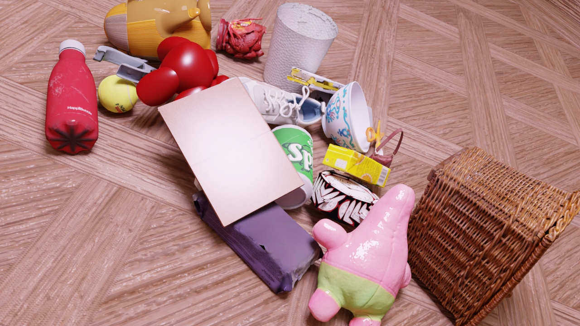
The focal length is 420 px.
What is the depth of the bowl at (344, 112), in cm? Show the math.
Opposite edges: (353, 81), (353, 150)
True size parallel to the image plane ≈ 14.1 cm
Apparent size = 150 - 81 = 69 px
Distance = focal length × true size / apparent size = 420 × 14.1 / 69 = 85.8 cm
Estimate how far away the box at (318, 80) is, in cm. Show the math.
Opposite edges: (290, 73), (337, 90)
True size parallel to the image plane ≈ 10.6 cm
Apparent size = √((337 - 290)² + (90 - 73)²) = 50 px
Distance = focal length × true size / apparent size = 420 × 10.6 / 50 = 89.0 cm
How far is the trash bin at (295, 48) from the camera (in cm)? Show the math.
Opposite edges: (312, 6), (279, 88)
True size parallel to the image plane ≈ 19.1 cm
Apparent size = √((312 - 279)² + (88 - 6)²) = 88 px
Distance = focal length × true size / apparent size = 420 × 19.1 / 88 = 91.2 cm
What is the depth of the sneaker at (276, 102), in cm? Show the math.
Opposite edges: (237, 78), (325, 110)
True size parallel to the image plane ≈ 17.0 cm
Apparent size = √((325 - 237)² + (110 - 78)²) = 94 px
Distance = focal length × true size / apparent size = 420 × 17.0 / 94 = 76.0 cm
